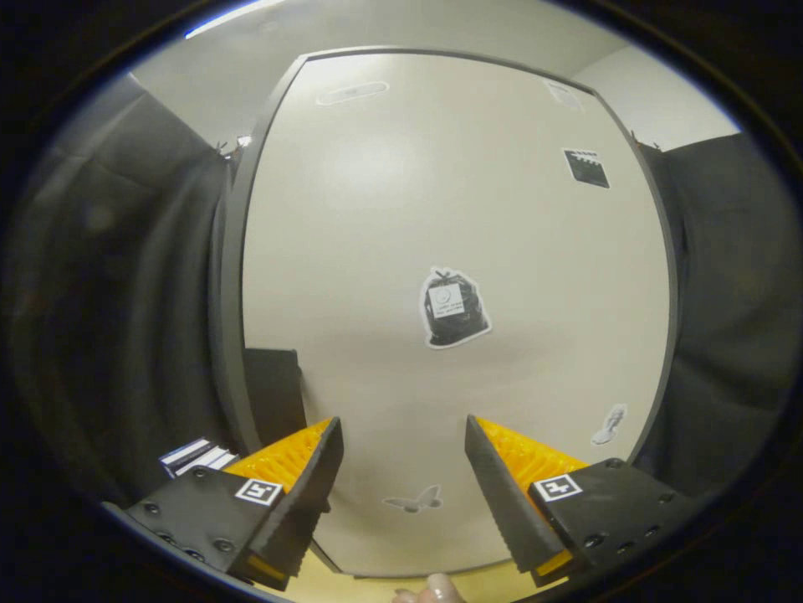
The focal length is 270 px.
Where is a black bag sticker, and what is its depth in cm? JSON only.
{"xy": [457, 319], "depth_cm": 13.0}
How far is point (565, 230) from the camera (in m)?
0.131
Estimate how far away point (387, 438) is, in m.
0.129
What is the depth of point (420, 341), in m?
0.130
